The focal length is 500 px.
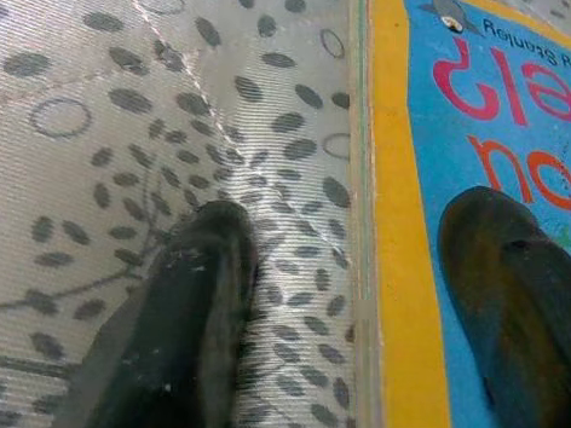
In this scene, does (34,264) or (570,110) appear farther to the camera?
(570,110)

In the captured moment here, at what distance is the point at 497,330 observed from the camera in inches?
3.04

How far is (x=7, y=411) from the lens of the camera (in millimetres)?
74

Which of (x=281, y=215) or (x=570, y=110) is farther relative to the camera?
(x=570, y=110)

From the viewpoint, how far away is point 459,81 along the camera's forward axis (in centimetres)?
13.3

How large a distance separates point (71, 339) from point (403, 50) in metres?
0.105

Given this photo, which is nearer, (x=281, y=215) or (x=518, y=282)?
(x=518, y=282)

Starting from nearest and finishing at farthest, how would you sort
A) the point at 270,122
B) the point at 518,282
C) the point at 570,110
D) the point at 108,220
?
the point at 518,282 < the point at 108,220 < the point at 270,122 < the point at 570,110

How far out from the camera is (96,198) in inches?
3.70

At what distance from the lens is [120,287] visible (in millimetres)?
89

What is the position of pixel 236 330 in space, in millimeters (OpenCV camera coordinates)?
(-8, 20, 88)

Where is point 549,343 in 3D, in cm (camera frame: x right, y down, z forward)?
(3.4, 1.7, 6.2)

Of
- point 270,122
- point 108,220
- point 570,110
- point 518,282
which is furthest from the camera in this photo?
point 570,110

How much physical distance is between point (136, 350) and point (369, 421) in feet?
0.133

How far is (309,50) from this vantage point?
130 mm

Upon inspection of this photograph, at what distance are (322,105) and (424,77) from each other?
0.030 m

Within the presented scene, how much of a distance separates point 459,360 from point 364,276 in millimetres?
23

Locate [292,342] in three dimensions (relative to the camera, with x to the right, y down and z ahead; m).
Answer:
(0.001, 0.025, 0.096)

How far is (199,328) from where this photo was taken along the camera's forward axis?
0.215 feet

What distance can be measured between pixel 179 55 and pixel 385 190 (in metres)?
0.057

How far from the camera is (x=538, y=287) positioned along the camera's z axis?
0.217 feet

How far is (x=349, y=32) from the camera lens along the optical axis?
137 millimetres

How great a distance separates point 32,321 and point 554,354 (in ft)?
0.251
